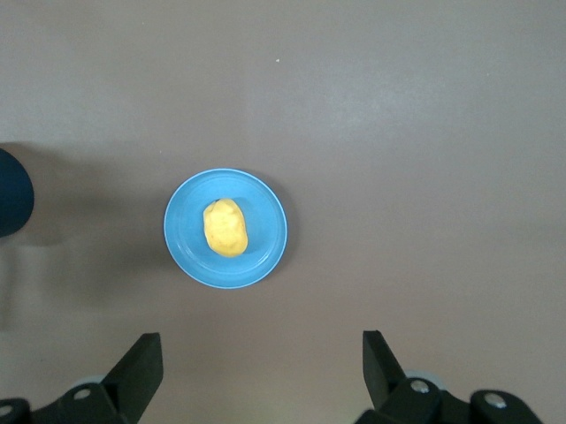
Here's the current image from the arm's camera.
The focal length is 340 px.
| 3D distance between the surface at (525, 268) and the surface at (26, 79) | 0.856 m |
| the surface at (525, 268) z-depth | 0.559 m |
| measured distance the surface at (430, 236) to the surface at (331, 91) | 0.280 m |
| estimated depth of the surface at (331, 91) | 0.516 m |
| viewer distance to the surface at (354, 207) | 0.550 m |
| the surface at (26, 79) depth value | 0.530 m |
